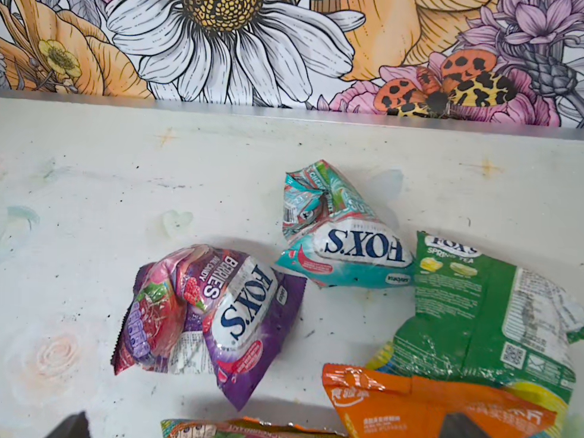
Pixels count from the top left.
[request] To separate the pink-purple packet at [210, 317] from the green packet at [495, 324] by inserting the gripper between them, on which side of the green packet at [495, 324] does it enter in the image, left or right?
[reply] Left
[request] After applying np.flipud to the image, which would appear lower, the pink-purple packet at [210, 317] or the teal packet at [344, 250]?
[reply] The teal packet
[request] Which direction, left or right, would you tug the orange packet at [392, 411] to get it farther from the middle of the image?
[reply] Right
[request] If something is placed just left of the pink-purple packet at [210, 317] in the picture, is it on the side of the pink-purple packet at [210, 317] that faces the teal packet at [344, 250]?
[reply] No
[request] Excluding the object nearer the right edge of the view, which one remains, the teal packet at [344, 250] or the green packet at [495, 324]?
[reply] The teal packet
